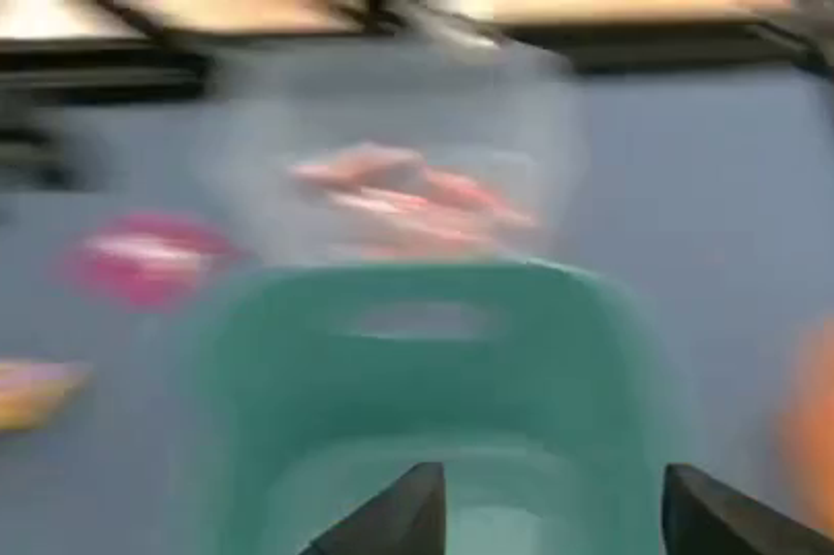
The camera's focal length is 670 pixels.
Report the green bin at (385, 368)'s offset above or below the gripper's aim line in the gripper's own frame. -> 2.0 in down
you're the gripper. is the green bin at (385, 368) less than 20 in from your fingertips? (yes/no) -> yes
